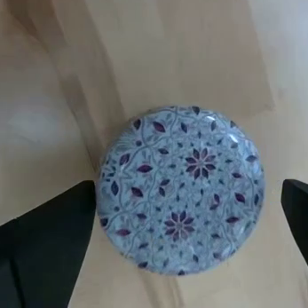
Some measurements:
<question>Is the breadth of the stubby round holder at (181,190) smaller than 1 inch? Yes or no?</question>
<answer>no</answer>
